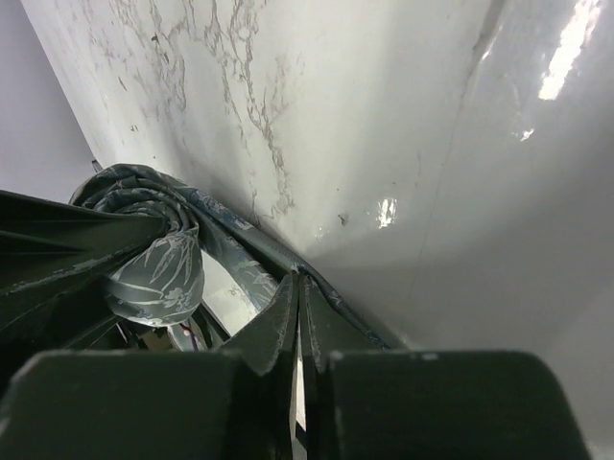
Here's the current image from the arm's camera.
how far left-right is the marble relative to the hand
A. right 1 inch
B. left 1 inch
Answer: A
